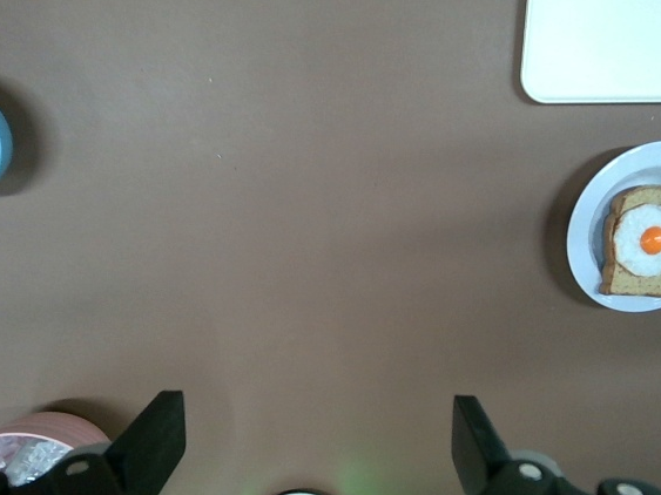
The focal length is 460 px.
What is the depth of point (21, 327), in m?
0.58
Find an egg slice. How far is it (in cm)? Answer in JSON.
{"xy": [648, 234], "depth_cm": 55.6}
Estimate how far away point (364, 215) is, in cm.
57.1
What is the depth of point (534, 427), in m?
0.68
